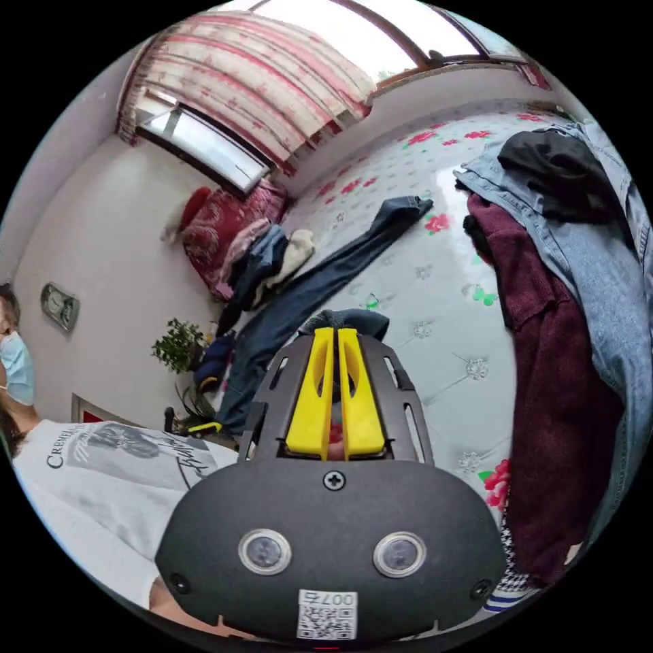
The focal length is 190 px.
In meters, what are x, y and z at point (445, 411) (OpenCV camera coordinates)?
(0.202, 0.136, 0.275)

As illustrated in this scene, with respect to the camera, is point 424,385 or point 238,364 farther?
point 238,364

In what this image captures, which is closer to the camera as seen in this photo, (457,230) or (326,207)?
(457,230)

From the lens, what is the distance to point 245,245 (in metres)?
0.79

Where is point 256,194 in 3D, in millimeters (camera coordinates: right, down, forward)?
(-722, -1403, 1562)

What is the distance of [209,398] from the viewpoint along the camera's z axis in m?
1.15

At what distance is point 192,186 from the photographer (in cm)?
133.4

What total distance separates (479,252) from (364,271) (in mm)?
334

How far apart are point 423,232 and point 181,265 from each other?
2137mm

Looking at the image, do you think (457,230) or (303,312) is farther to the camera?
(303,312)

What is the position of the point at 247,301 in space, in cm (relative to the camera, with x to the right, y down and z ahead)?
(-47.6, -18.3, 106.1)

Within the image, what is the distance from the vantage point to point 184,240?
54.91 inches

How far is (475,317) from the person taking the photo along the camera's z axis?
0.981 feet

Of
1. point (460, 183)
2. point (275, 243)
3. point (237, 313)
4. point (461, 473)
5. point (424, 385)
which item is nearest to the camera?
point (461, 473)

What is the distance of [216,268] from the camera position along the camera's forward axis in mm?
1558

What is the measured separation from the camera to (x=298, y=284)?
83.9cm

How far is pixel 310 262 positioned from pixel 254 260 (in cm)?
27.5

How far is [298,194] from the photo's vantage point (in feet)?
5.81

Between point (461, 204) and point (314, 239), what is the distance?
74.8cm

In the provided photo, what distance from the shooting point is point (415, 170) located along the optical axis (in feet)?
2.02

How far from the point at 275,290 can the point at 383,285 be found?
0.65 metres

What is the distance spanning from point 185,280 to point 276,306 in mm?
1458

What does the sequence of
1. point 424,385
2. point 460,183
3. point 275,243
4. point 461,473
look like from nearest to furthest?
point 461,473, point 424,385, point 460,183, point 275,243
